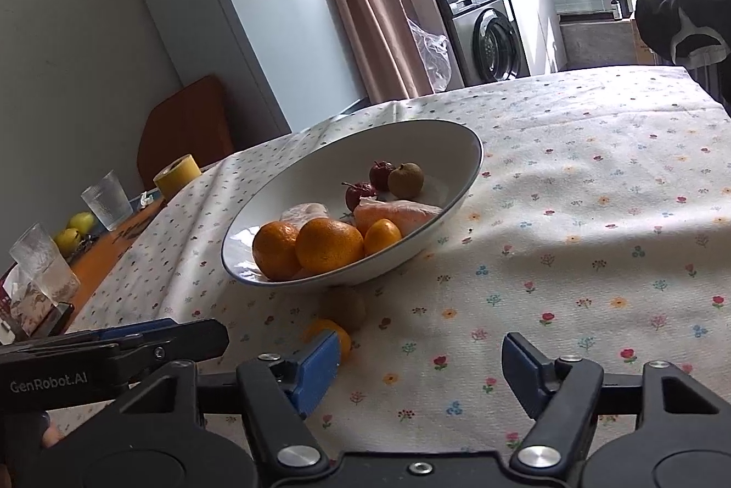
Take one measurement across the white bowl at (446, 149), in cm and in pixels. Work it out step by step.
Actual size: about 19.0 cm
Opposite edges: (227, 270), (482, 148)
Size in the image = sqrt((482 - 227)^2 + (270 - 148)^2) = 283 px
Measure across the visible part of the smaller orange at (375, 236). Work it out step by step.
Actual size: about 2.2 cm
Opposite edges: (363, 243), (396, 226)
Size in the image = sqrt((396 - 363)^2 + (243 - 226)^2) = 37 px
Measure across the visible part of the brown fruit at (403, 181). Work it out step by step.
Actual size: about 2.7 cm
Opposite edges: (388, 181), (423, 181)
Size in the image = 423 - 388 = 35 px
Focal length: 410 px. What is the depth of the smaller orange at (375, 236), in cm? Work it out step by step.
Depth = focal length * actual size / size in the image = 410 * 2.2 / 37 = 24.4 cm
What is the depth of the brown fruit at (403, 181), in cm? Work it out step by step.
Depth = focal length * actual size / size in the image = 410 * 2.7 / 35 = 31.6 cm
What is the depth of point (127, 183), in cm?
115.1
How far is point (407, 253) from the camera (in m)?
0.228
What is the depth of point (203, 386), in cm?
8.0
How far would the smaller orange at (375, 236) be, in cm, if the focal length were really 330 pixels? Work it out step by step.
Depth = focal length * actual size / size in the image = 330 * 2.2 / 37 = 19.6 cm
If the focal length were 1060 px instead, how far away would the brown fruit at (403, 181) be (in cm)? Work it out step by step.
Depth = focal length * actual size / size in the image = 1060 * 2.7 / 35 = 81.8 cm
